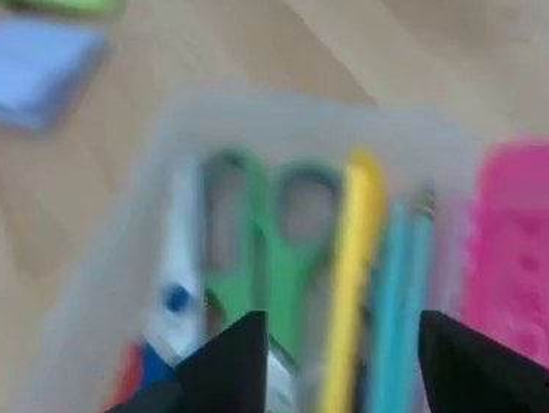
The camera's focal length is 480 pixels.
Prompt: When adding a border on one side to centre the teal pen near column 395, row 333, which side gets the border, right or left?
[A] right
[B] left
Response: [A] right

Prompt: Someone directly in front of the camera, looking back at it, wants to face the teal pen near column 395, row 333. Should they turn left or right?
[A] left
[B] right
Response: [A] left

